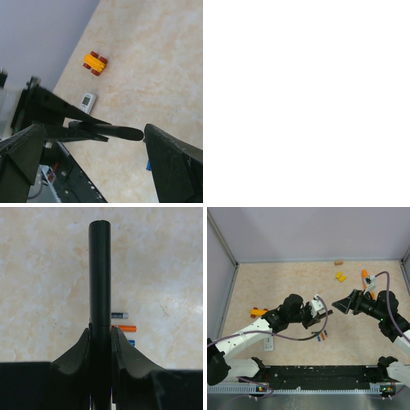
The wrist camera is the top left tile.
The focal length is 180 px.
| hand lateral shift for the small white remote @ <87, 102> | left: 2.8 cm |
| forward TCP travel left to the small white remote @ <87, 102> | 29.0 cm |
